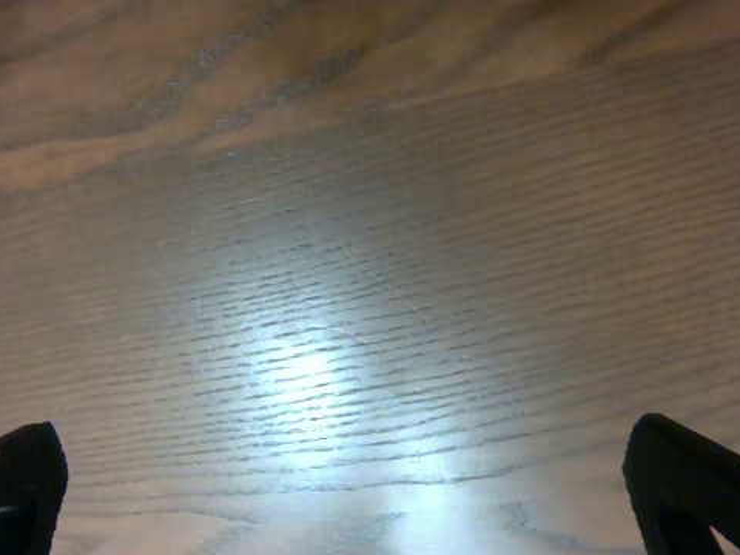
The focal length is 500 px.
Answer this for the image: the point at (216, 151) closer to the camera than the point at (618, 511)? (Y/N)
Y
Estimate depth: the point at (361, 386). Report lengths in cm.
21.8 centimeters
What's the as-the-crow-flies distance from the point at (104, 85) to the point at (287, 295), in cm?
10.6 centimeters
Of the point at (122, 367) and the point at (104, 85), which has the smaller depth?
the point at (104, 85)
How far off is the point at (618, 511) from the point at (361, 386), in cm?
13.1 centimeters
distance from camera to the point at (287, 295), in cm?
20.7 centimeters
